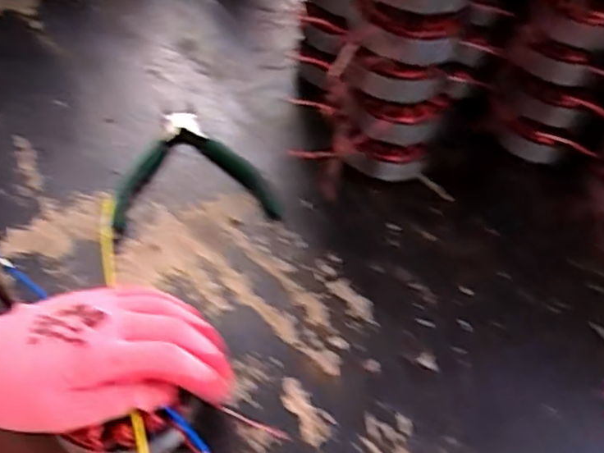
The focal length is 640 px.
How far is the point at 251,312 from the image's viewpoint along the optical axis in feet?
1.525

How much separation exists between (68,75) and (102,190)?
163mm

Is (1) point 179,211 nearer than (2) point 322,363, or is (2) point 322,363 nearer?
(2) point 322,363

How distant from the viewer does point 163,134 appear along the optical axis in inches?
22.25

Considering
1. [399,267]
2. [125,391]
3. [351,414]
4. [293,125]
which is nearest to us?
[125,391]

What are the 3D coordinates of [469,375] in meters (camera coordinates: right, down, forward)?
(0.118, 0.105, 0.451)

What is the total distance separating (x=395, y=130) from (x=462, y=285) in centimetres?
13.5

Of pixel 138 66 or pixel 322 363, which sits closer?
pixel 322 363

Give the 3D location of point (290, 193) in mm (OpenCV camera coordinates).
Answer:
(-10, -28, 540)

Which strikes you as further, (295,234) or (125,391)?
(295,234)

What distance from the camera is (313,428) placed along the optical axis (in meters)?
0.414

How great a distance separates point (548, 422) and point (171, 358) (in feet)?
0.842

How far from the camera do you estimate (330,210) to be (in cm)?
53.3

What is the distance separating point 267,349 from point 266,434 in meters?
0.064

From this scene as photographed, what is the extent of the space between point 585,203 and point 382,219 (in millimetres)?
182

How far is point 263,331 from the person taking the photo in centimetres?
45.8

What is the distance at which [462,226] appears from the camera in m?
0.535

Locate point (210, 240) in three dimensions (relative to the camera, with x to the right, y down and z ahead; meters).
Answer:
(-0.072, 0.011, 0.504)

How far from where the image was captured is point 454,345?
1.519 feet

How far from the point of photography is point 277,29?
630mm

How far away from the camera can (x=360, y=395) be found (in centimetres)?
43.5

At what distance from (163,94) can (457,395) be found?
38.1 cm

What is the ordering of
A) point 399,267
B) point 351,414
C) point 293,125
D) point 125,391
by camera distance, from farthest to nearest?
point 293,125
point 399,267
point 351,414
point 125,391
